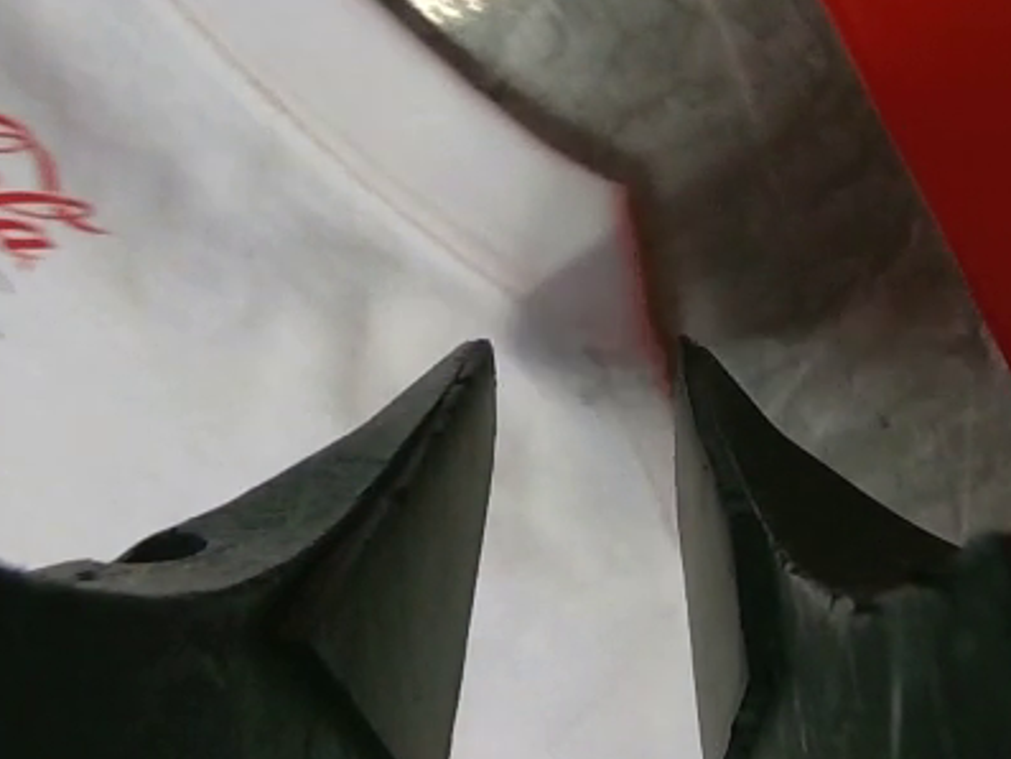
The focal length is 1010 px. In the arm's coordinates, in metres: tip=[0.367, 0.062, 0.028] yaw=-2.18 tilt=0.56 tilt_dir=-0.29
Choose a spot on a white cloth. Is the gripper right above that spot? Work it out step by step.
White cloth: pixel (141, 202)
Spot straight below the gripper: (601, 331)
Offset right in the picture: about -0.079 m
Offset up in the picture: about 0.018 m
Picture right, in the arm's axes = (cos(yaw), sin(yaw)) = (cos(-2.18), sin(-2.18)) = (-0.572, -0.820)
Picture up, in the arm's axes = (-sin(yaw), cos(yaw)) = (0.820, -0.572)
Move = offset right * picture right + offset up * picture up = -0.079 * (-0.572, -0.820) + 0.018 * (0.820, -0.572) = (0.060, 0.054) m
Goal = tip + move = (0.367, 0.062) + (0.060, 0.054) = (0.427, 0.116) m
Length of the move = sqrt(0.060^2 + 0.054^2) = 0.081 m
Lined up (within 0.02 m)? 0.081 >= 0.02, so no
